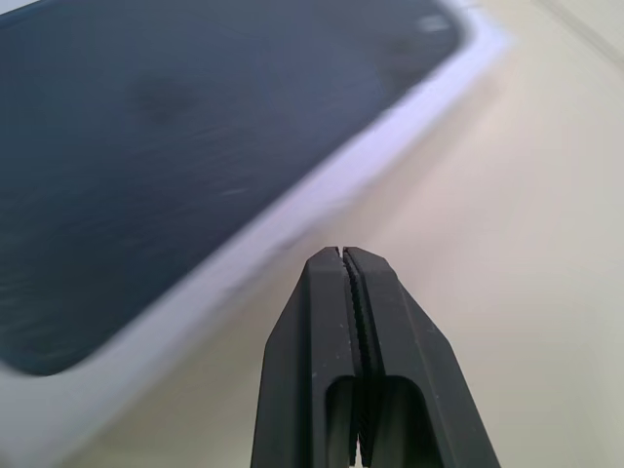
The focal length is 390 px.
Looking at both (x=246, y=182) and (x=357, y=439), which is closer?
(x=357, y=439)

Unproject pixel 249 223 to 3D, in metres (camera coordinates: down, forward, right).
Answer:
(-0.002, 0.090, -0.013)

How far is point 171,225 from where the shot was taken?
0.084 meters

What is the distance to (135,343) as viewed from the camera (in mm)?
77

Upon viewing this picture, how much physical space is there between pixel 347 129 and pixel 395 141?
0.015 metres

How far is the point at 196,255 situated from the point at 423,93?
0.273 feet

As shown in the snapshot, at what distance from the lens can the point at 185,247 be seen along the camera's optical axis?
0.277 ft

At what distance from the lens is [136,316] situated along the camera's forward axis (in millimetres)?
79

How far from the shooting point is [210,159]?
0.297ft

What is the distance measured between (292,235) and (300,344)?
0.033 metres

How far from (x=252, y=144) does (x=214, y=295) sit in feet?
0.125

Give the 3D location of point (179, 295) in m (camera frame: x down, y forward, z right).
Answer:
(0.013, 0.081, -0.027)

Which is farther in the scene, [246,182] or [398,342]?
[246,182]

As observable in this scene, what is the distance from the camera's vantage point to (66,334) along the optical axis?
0.074 m

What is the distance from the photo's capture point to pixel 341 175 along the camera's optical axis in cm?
9.9

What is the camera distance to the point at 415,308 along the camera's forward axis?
0.240 ft

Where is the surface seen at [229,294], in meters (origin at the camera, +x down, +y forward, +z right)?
(0.013, 0.082, -0.016)

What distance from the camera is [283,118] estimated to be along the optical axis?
100mm

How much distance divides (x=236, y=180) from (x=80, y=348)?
0.048 m

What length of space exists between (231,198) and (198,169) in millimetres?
10
